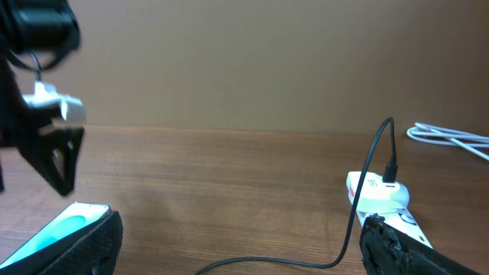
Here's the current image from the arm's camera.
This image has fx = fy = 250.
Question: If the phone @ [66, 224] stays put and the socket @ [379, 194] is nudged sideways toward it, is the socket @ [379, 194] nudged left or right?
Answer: left

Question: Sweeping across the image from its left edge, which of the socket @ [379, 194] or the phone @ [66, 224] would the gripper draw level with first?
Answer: the phone

